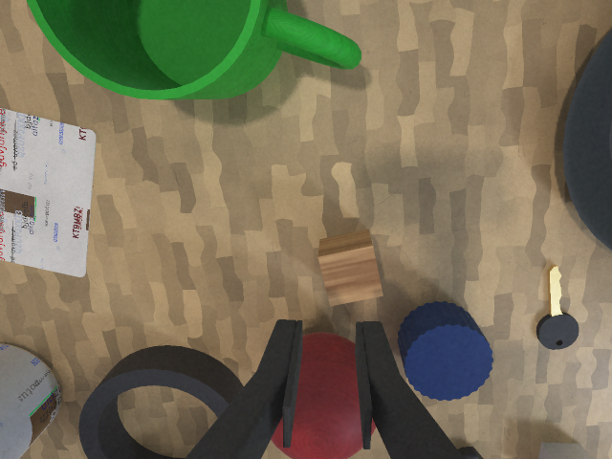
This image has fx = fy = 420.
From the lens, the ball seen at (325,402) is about 19.8 cm away.
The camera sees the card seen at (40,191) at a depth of 24.0 cm.
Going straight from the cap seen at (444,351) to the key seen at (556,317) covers 7.5 cm.
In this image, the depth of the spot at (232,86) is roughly 17.6 cm.
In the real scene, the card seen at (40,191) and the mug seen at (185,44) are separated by 11.4 cm, point to point.
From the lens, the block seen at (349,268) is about 21.3 cm away.
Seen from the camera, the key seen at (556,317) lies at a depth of 24.0 cm.
